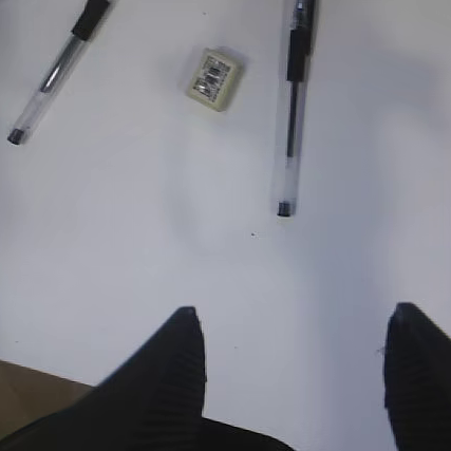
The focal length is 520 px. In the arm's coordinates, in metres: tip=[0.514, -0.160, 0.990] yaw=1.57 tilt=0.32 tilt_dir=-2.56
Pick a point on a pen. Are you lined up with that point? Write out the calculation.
Pen: at (32, 114)
Going straight down, the gripper lands at: (344, 202)
Error right in the image ≈ -0.208 m
Error up in the image ≈ 0.053 m
Image right, in the arm's axes = (cos(yaw), sin(yaw)) = (cos(1.57), sin(1.57)) = (0.001, 1.000)
Image up, in the arm's axes = (-sin(yaw), cos(yaw)) = (-1.000, 0.001)
Move = error right × image right + error up × image up = -0.208 × (0.001, 1.000) + 0.053 × (-1.000, 0.001) = (-0.053, -0.208) m
Target = tip + move = (0.514, -0.160) + (-0.053, -0.208) = (0.461, -0.368) m
Distance to move = √((-0.053)² + (-0.208)²) = 0.215 m
Lined up (within 0.02 m)? 0.215 ≥ 0.02, so no
